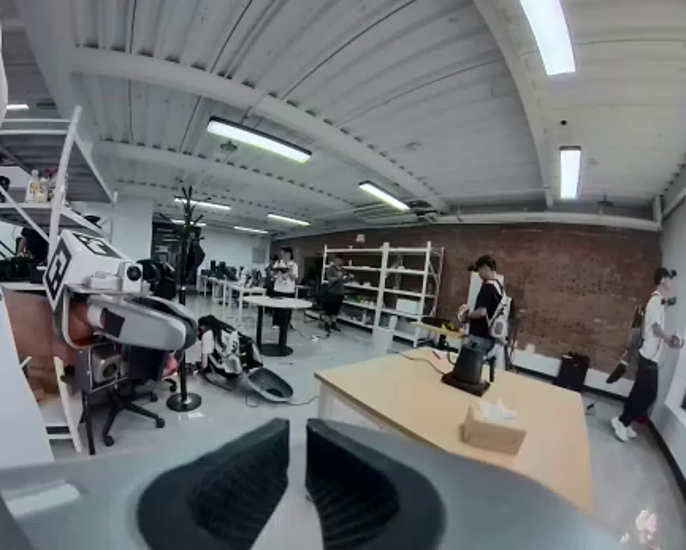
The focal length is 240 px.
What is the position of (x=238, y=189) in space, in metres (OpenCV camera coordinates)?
(-2.205, -1.918, 4.774)

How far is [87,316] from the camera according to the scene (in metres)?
0.143

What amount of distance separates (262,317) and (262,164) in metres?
2.488

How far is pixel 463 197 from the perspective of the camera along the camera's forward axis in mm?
4237

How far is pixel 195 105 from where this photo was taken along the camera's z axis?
201.3cm

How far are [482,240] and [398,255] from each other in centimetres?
178.8

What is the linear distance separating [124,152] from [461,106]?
172.38 inches

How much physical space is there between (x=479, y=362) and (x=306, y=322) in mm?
4787

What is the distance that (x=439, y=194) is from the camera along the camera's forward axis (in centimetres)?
433.9

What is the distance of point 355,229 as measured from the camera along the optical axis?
6201mm

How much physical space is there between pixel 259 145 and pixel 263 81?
0.659 meters

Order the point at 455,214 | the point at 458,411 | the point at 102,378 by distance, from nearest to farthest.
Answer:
1. the point at 102,378
2. the point at 458,411
3. the point at 455,214

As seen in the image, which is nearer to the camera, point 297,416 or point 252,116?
point 297,416

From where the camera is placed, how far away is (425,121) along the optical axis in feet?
7.734

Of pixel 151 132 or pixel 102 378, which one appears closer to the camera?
pixel 102 378

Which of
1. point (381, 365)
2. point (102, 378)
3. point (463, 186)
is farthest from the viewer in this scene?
point (463, 186)

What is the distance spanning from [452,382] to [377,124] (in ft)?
8.652

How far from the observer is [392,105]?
7.121 feet

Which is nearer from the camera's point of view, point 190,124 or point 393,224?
point 190,124

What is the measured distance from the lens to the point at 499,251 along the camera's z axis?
4095mm

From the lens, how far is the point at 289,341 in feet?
12.474

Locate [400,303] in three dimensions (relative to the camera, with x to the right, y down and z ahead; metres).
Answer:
(1.178, 0.571, 4.917)

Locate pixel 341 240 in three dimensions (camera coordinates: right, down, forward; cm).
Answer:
(-3.1, -93.4, 642.8)
